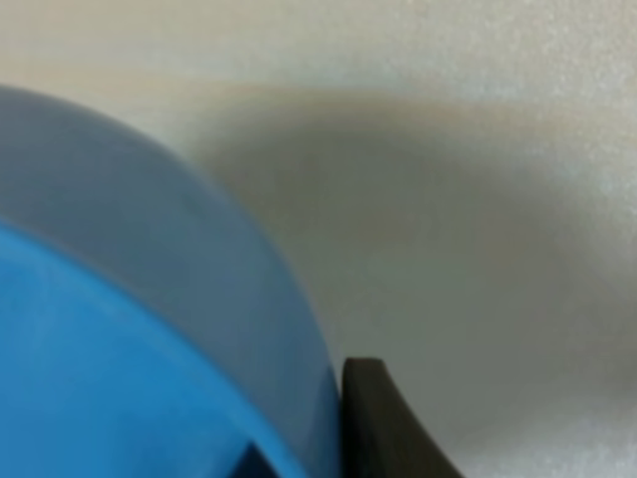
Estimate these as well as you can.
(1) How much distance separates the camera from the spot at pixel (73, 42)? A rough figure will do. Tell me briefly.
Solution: Maybe 0.19 metres.
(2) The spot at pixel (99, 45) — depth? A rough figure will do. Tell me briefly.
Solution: It's about 0.19 metres away.
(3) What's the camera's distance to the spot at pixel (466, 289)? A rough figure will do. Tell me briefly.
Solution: Looks like 0.21 metres.
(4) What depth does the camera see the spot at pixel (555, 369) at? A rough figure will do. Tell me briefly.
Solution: That's 0.22 metres.
